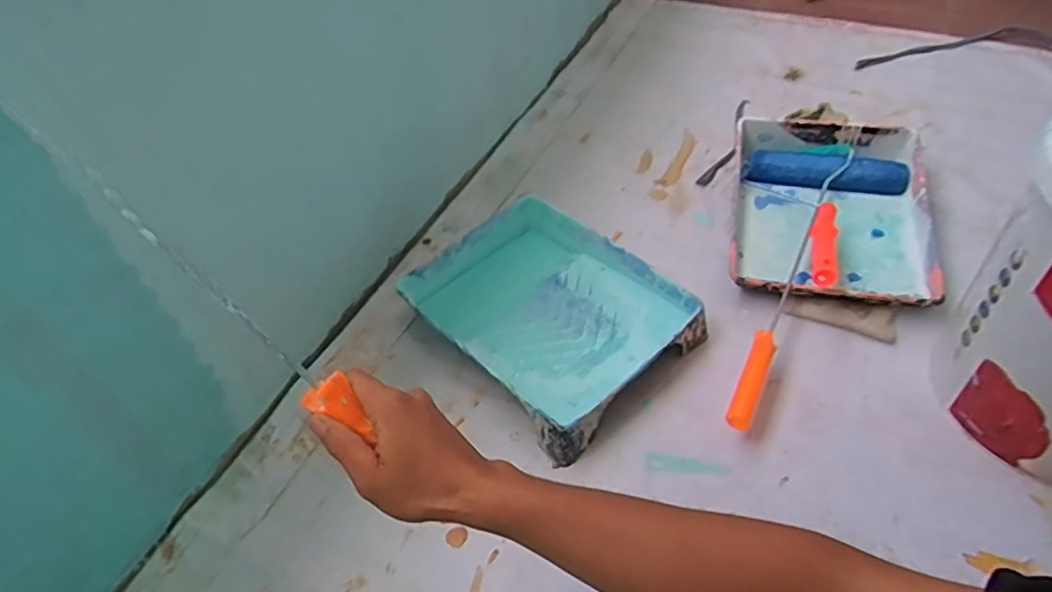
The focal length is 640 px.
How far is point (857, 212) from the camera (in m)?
0.944
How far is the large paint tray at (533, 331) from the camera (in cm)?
89.6
